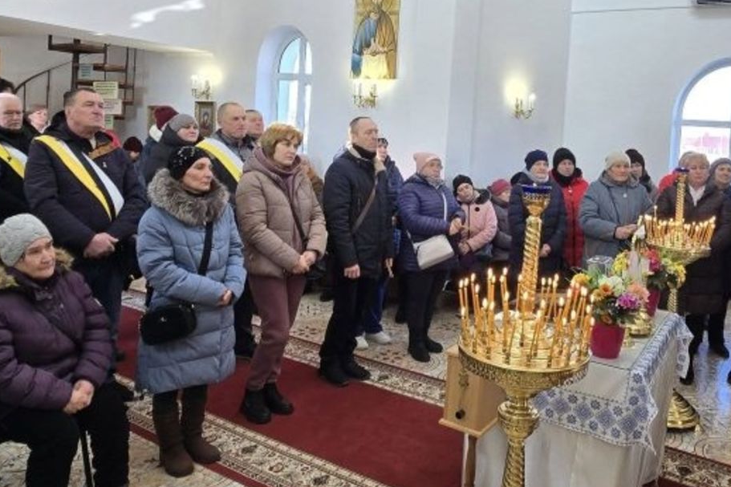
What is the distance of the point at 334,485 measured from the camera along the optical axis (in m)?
3.42

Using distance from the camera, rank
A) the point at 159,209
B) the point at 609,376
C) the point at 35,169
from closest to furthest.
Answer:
the point at 609,376, the point at 159,209, the point at 35,169

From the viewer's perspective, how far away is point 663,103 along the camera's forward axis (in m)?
8.96

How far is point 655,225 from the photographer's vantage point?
3.60 meters

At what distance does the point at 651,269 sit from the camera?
3.23m

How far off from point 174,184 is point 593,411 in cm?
223

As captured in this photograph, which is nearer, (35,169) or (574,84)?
(35,169)

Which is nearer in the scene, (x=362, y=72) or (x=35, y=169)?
(x=35, y=169)

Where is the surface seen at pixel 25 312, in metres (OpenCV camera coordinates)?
(-1.28, 0.24, 2.80)

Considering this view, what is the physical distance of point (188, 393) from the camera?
3.65 metres

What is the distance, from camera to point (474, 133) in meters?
8.28

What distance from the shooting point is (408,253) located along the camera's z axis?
208 inches

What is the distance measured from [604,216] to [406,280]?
1.78 m

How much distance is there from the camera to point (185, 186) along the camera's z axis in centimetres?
333

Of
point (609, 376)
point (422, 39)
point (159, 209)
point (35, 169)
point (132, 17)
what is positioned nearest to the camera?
point (609, 376)

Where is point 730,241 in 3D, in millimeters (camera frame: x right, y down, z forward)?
(2733, 1, 4382)

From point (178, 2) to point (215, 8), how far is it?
26.1 inches

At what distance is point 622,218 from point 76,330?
4.03 m

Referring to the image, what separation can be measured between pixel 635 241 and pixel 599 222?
1558 millimetres

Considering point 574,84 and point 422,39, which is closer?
point 422,39

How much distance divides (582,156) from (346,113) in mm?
3979

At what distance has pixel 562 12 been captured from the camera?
9326 millimetres

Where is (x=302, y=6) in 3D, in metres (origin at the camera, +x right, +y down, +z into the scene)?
(-0.88, -3.54, 9.41)
